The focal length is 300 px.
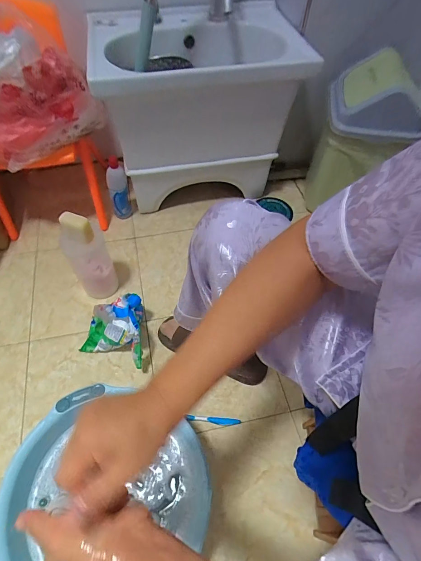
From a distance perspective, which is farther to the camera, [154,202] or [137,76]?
[154,202]

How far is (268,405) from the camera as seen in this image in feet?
2.393

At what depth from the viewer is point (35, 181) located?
1030 mm

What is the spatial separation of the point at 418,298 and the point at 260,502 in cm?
62.2

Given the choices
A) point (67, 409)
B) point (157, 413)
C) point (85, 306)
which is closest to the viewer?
point (157, 413)

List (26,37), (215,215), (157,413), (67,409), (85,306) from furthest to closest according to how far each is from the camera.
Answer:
1. (85,306)
2. (26,37)
3. (67,409)
4. (215,215)
5. (157,413)

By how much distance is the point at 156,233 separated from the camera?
1036 millimetres

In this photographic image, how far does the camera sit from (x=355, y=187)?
261mm

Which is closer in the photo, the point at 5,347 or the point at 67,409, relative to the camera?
the point at 67,409

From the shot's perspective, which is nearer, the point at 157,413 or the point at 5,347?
the point at 157,413

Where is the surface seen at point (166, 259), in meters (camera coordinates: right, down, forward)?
(-0.141, -0.067, 0.979)

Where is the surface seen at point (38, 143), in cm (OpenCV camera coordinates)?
(-39.6, -31.4, 70.2)

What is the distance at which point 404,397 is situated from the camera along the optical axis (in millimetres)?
235

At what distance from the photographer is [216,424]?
70.0cm

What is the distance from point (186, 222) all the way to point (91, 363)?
57.0cm

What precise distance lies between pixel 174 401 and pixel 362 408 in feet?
0.644

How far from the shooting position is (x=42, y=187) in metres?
1.051

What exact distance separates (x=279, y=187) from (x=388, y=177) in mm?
971

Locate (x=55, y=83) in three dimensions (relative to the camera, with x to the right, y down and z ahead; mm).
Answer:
(-338, -428, 674)

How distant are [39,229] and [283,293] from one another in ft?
3.214

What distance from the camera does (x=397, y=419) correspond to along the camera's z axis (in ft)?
0.804

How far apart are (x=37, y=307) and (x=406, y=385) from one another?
2.922 feet

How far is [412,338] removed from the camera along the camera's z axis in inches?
8.88
